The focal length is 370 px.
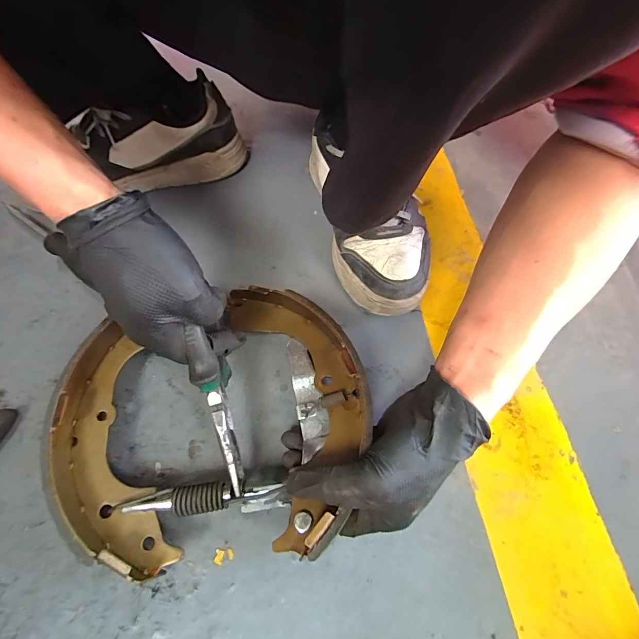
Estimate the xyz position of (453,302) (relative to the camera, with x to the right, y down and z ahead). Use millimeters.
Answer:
(151, -19, 410)

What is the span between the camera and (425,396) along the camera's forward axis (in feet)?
0.90

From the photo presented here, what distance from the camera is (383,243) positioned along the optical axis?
1.248 ft

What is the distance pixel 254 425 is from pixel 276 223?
249 mm

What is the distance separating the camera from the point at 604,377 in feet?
1.25

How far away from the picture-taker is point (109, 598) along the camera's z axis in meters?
0.28

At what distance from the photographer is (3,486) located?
30.9 cm

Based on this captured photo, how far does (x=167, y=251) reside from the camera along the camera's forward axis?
0.22 metres

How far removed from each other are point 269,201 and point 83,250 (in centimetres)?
29.3

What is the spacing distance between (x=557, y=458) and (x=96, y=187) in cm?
42.4

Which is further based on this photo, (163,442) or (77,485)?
(163,442)

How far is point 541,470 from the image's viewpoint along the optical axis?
1.087 ft

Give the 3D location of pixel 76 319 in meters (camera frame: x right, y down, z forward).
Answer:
(-0.256, 0.001, 0.385)

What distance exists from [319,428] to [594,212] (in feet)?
0.84

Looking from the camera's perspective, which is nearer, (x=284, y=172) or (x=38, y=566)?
(x=38, y=566)

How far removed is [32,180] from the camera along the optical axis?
19.9 cm

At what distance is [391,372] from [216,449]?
185mm

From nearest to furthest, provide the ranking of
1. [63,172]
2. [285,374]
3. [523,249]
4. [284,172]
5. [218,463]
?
[63,172] → [523,249] → [218,463] → [285,374] → [284,172]

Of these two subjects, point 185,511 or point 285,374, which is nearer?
point 185,511

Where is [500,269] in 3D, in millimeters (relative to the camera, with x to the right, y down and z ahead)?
(136, -37, 276)

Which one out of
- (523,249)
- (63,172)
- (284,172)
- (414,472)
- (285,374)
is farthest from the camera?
(284,172)

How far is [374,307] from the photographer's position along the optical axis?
38.4 centimetres

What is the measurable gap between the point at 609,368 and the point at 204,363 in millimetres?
409
